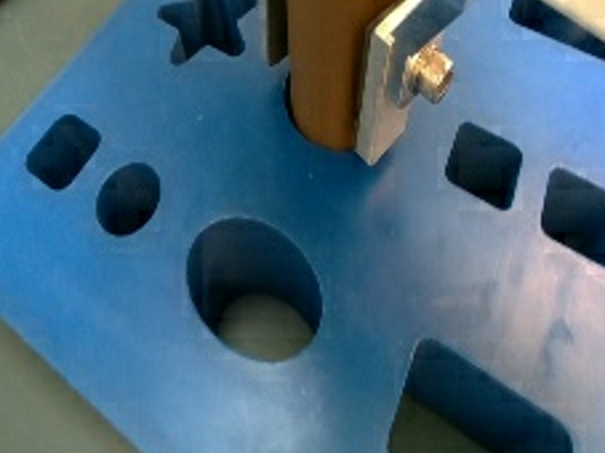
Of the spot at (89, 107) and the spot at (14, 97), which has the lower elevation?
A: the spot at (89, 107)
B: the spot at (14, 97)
B
